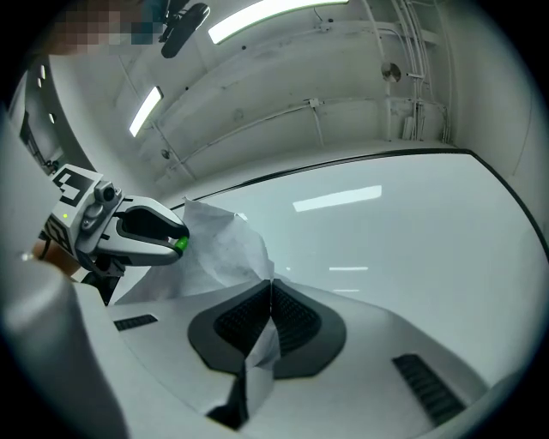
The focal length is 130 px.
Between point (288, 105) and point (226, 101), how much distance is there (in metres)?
0.846

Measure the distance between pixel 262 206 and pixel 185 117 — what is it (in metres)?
2.513

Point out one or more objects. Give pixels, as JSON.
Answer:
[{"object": "crumpled paper", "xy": [223, 249]}]

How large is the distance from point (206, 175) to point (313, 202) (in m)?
2.487

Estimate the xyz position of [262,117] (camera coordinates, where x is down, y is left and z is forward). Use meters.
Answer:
(-1.356, 0.153, 1.471)

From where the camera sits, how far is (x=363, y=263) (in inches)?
4.41

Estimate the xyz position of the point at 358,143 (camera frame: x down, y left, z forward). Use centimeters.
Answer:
(-85.2, -96.3, 120.2)

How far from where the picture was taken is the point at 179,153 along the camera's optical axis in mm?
2055

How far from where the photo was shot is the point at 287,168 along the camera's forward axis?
4.275 ft

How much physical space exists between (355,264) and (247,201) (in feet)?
0.743

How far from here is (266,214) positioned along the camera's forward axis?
8.55 inches

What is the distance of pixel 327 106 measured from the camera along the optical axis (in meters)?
1.081

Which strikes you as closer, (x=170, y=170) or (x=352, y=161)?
(x=352, y=161)

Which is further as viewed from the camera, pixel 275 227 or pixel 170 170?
pixel 170 170

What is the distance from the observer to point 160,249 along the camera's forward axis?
0.378 ft

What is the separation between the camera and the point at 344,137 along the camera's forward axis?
1.288m

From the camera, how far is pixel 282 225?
0.187 m

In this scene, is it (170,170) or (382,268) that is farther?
(170,170)
